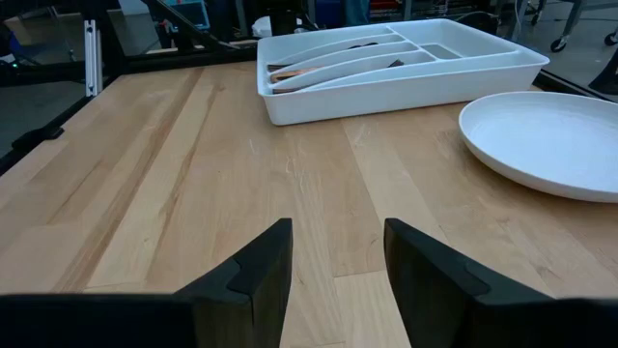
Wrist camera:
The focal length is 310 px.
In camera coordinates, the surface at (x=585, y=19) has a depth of 145 inches.
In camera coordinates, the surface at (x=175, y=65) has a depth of 26 inches.
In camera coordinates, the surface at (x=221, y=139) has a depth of 16 inches.
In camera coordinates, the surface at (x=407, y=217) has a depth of 10 inches.
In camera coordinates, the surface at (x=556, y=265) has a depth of 9 inches.
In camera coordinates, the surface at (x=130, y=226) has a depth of 11 inches.
